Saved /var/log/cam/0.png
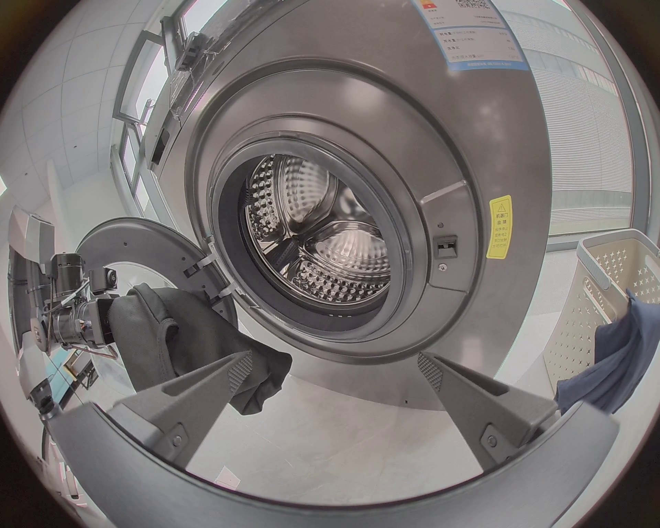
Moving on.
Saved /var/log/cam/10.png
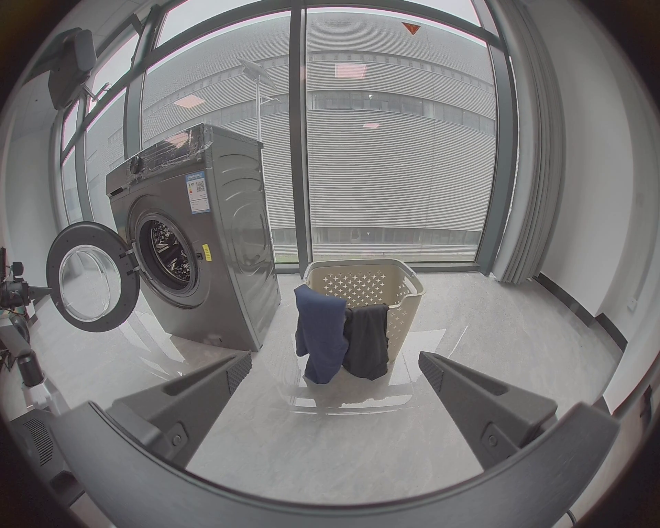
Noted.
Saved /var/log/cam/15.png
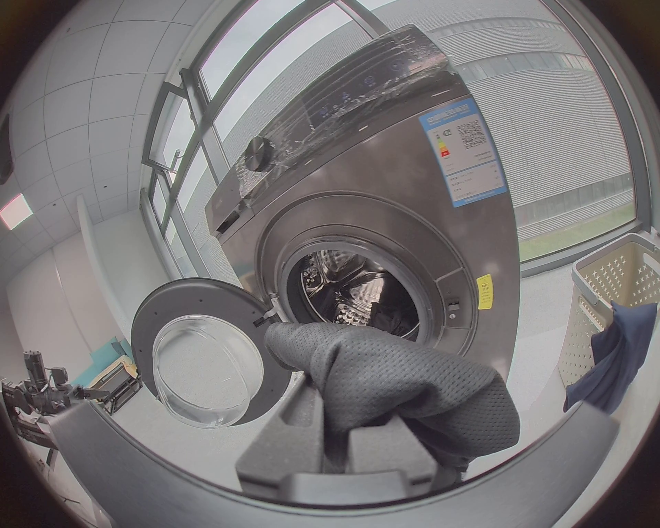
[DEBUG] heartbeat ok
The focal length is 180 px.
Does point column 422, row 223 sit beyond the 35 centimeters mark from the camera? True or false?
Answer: False
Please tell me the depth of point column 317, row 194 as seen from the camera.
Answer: 24.9 centimeters
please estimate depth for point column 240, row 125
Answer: 110.3 centimeters
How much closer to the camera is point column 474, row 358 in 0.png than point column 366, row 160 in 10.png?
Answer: 84.2 centimeters
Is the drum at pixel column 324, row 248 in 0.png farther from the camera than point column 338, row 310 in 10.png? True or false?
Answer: True
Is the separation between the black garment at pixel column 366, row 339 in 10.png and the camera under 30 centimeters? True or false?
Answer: False
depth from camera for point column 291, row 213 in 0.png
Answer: 56.8 centimeters
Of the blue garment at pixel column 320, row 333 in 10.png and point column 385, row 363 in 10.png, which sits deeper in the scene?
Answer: Point column 385, row 363 in 10.png
